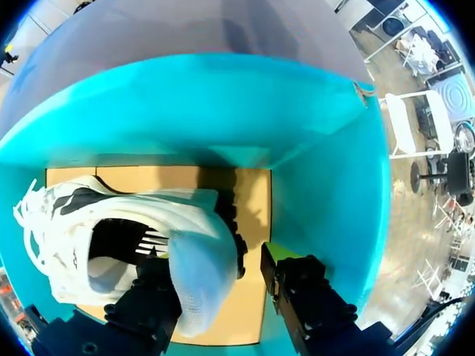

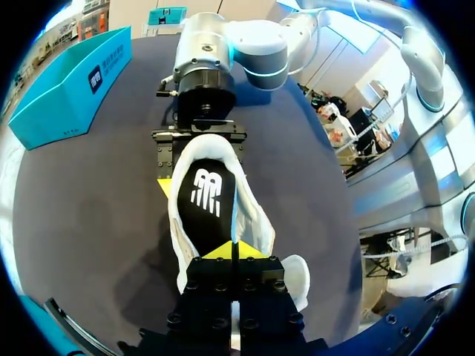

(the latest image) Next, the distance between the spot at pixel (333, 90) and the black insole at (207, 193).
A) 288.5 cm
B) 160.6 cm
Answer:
A)
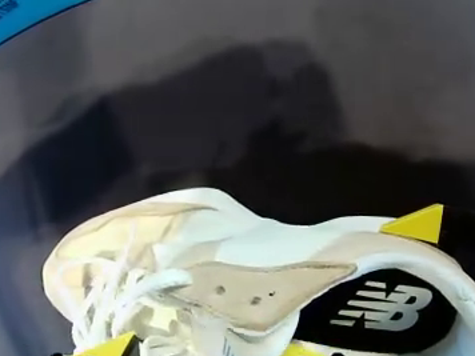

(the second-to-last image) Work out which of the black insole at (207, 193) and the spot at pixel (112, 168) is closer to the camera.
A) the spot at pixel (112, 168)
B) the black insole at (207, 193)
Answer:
B)
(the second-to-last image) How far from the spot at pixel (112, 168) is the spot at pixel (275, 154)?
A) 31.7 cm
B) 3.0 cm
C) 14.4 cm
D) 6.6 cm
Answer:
A)
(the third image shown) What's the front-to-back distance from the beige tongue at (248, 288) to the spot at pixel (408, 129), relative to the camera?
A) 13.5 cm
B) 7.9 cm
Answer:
B)
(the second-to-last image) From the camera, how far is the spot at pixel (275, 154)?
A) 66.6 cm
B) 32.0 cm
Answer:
B)
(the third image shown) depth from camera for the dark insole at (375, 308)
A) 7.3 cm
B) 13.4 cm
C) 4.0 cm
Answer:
B)
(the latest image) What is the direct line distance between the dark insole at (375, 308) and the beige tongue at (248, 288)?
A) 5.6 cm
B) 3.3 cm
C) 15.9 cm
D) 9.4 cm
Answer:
D)
